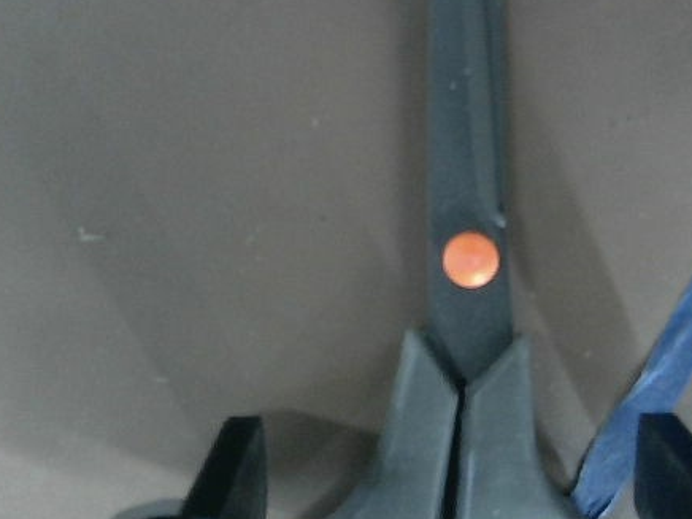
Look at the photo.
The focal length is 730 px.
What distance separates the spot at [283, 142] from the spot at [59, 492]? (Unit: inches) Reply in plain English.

I'd say 3.4 inches.

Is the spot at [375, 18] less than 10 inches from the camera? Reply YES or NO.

YES

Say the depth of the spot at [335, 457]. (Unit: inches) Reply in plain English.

I'd say 6.0 inches.

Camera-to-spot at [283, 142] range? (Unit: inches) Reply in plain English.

About 5.5 inches from the camera.

